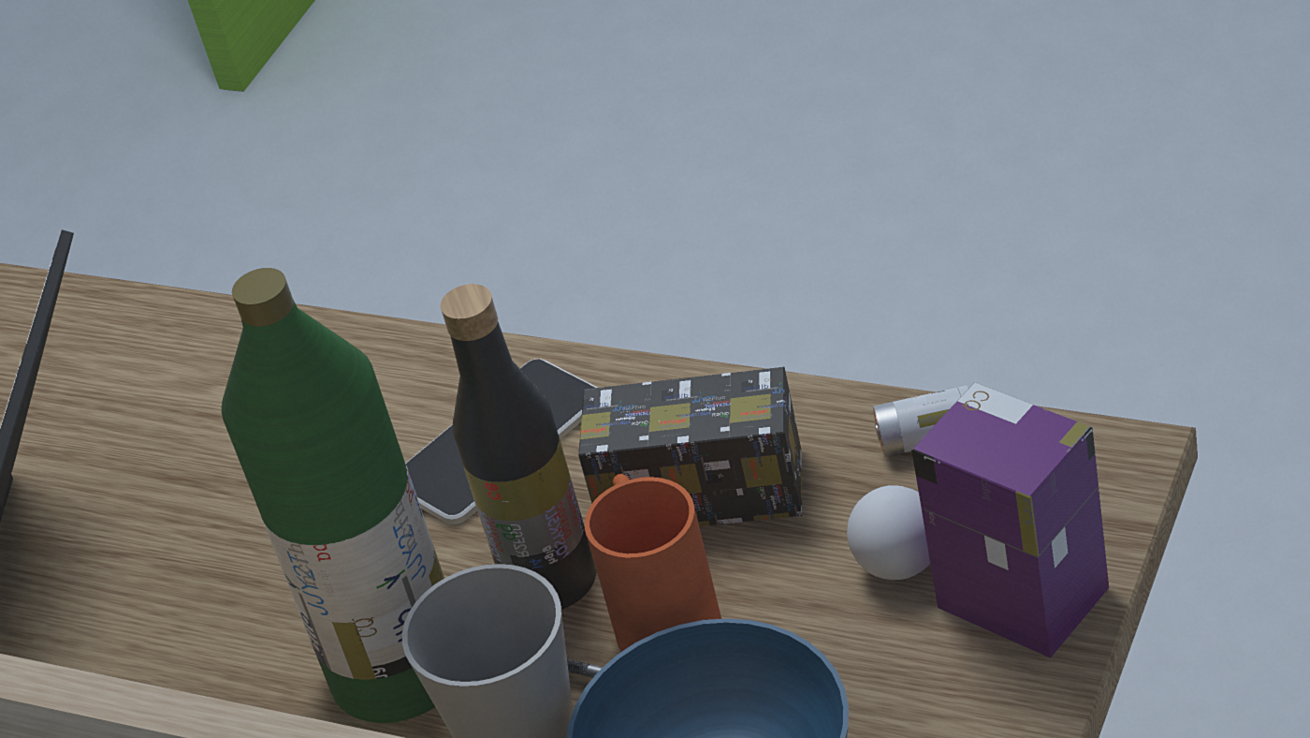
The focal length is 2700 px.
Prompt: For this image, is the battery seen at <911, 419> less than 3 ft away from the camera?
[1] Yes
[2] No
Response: 2

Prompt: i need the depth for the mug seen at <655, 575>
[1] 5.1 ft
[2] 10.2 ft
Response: 1

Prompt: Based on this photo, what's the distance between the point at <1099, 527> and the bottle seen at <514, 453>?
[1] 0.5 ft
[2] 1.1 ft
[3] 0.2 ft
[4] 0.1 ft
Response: 2

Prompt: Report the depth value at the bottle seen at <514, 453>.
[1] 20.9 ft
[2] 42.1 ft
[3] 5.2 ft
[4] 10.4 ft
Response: 3

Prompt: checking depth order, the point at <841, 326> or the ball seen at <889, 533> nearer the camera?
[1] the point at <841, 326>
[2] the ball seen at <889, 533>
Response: 2

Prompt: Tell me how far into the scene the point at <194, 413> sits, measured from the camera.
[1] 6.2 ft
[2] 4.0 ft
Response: 1

